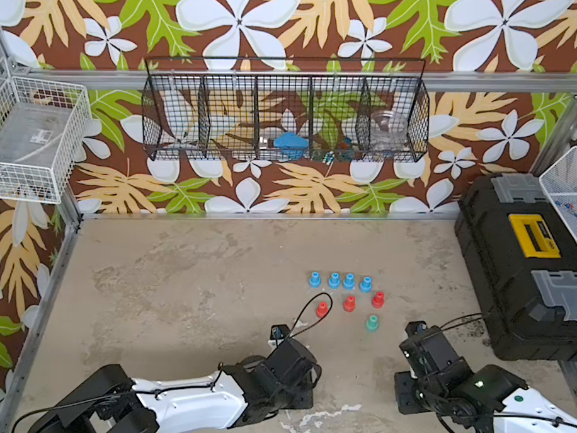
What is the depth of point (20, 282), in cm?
102.2
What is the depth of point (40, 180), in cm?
78.9
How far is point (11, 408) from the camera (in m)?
0.954
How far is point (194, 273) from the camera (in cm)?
110.9
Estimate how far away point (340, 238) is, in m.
1.199
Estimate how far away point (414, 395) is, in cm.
74.6
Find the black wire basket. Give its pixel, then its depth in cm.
(231, 109), 98.9 cm
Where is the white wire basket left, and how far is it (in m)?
(18, 140), 0.870 m
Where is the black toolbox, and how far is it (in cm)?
(519, 253), 92.3 cm
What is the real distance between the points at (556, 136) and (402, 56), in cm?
43.5
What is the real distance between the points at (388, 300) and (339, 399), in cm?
27.4
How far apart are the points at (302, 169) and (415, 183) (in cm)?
29.8
